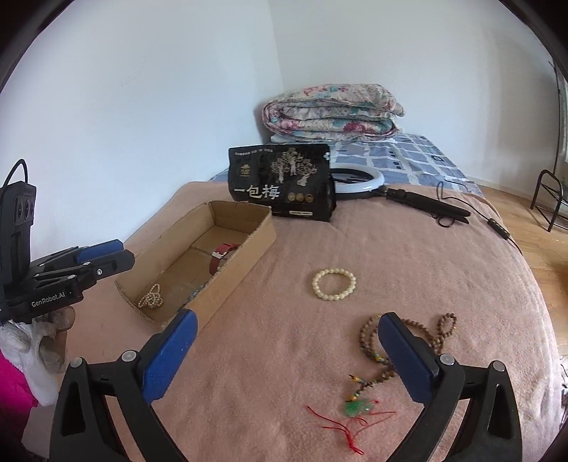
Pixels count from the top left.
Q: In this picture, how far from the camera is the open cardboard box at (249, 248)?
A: 315 mm.
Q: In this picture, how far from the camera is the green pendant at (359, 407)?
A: 165 mm.
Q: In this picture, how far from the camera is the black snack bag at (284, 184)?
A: 432 mm.
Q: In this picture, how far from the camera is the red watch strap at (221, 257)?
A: 293 mm.
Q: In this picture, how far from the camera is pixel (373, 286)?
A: 284 mm.
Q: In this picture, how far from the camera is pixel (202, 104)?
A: 679 mm.
